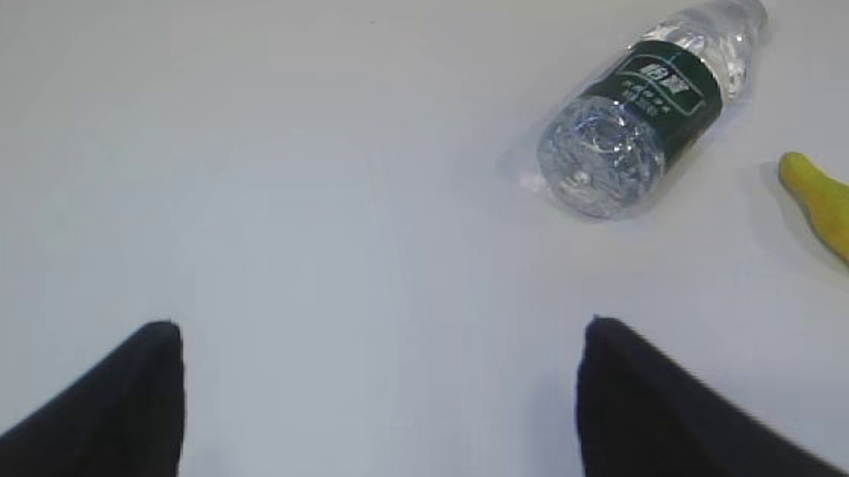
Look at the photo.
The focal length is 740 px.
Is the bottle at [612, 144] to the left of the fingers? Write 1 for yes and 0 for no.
0
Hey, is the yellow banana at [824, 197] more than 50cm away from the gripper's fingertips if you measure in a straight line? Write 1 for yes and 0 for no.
0
